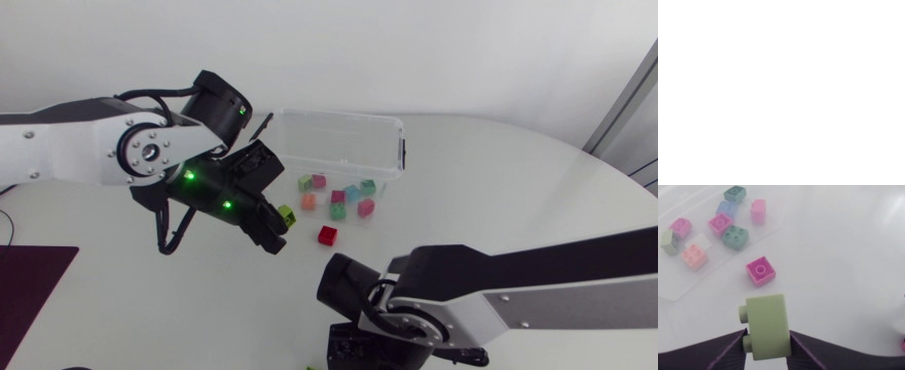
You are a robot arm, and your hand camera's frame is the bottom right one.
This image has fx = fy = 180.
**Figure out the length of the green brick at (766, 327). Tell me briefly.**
close to 1.3 inches

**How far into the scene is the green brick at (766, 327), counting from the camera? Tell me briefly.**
Roughly 3.6 inches from the viewpoint.

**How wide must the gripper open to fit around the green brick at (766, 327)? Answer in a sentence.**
My estimate is 0.8 inches.

